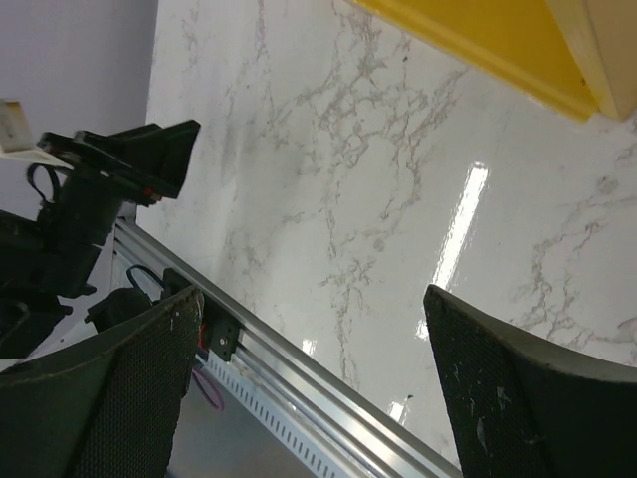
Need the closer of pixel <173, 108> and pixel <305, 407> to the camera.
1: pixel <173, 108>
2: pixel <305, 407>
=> 2
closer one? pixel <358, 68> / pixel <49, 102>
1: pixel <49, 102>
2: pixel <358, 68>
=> 2
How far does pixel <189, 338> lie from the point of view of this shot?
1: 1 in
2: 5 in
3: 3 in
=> 2
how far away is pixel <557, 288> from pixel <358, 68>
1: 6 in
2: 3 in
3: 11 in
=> 3
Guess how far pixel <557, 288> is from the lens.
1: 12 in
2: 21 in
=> 1
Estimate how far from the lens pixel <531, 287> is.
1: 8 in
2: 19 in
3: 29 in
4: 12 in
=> 4
